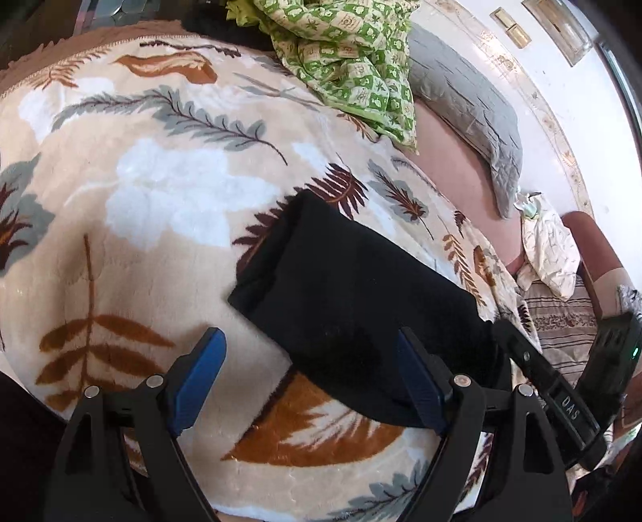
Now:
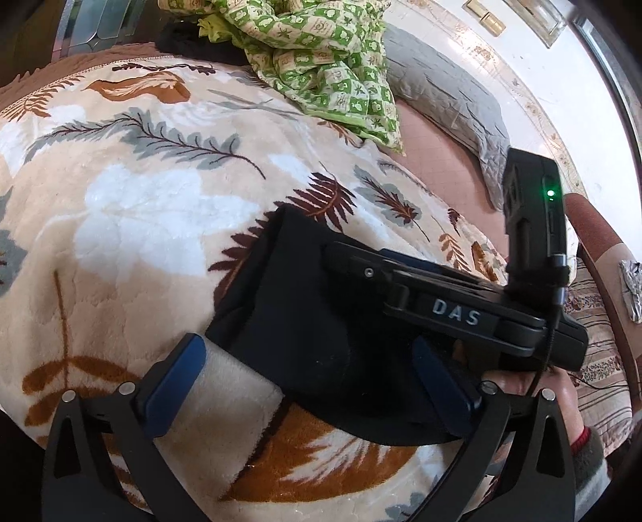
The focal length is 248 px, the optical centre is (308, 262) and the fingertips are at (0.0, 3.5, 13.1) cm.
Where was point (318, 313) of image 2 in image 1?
[328, 291]
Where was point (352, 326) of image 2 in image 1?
[357, 307]
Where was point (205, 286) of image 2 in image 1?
[229, 258]
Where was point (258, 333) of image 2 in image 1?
[275, 304]
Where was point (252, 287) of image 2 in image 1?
[273, 262]
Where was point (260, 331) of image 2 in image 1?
[277, 302]
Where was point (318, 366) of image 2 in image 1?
[325, 339]
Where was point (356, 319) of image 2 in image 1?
[360, 301]
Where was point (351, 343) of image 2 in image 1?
[355, 322]
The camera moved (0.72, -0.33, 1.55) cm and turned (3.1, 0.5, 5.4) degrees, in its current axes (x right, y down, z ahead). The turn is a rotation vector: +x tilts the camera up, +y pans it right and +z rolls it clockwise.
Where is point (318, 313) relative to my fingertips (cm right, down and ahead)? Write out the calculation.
Match in image 1: (328, 291)
Lens distortion: small
Without the rotation = (328, 291) rotated by (-3.1, -0.5, -5.4) degrees = (329, 303)
Disparity in x = 329 − 318 = 11 px
Pixels from centre = 329 − 308 = 21 px
Depth = (focal length × move right − pixels from centre × move ahead) / disparity = (248 × 0.72 − 21 × 1.55) / 11 = (178.56 − 32.55) / 11 = 146.01 / 11 = 13.3 cm
Right of the camera = (x − centre x) × depth / focal length = (318 − 308) × 13.3 / 248 = 0.5 cm
Down from the camera = (y − centre y) × depth / focal length = (313 − 262) × 13.3 / 248 = 2.7 cm
Offset = (right, down, depth) − fingertips = (0.5, 2.7, 13.3) − (0.0, 3.5, 13.1) = (0.5, -0.8, 0.2) cm
Between the fingers? yes
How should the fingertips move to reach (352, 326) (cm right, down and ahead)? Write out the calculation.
Match in image 1: (357, 307)
Lens distortion: too large to triangulate
Depth by eye ≈ 13.6 cm
Right of the camera = (x − centre x) × depth / focal length = (352 − 308) × 13.6 / 248 = 2.4 cm
Down from the camera = (y − centre y) × depth / focal length = (326 − 262) × 13.6 / 248 = 3.5 cm
Offset = (right, down, depth) − fingertips = (2.4, 3.5, 13.6) − (0.0, 3.5, 13.1) = (2.4, 0.0, 0.5) cm
Between the fingers? maybe
